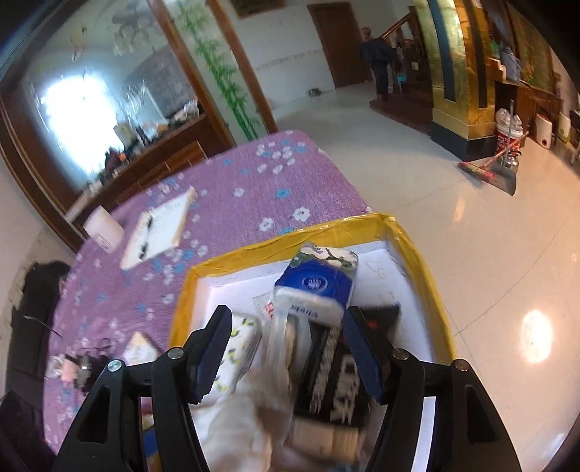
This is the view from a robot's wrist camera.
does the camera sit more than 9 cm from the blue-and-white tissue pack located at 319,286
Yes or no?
Yes.
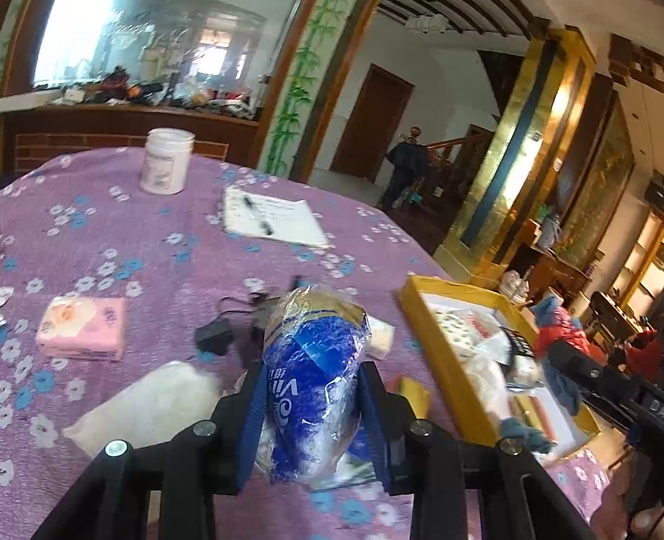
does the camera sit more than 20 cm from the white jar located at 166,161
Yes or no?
Yes.
